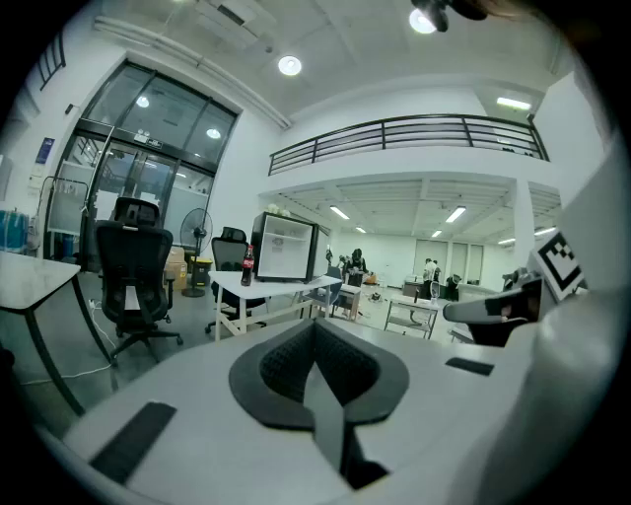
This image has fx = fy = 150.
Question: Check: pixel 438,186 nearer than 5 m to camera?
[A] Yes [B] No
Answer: [A]

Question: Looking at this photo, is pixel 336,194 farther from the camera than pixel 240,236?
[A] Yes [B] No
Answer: [A]

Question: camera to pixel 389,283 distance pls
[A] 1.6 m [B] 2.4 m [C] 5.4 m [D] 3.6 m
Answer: [C]

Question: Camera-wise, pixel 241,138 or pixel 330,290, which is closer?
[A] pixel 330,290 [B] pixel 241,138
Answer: [A]

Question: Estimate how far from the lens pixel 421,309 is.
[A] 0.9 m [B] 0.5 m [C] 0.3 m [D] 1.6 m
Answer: [D]

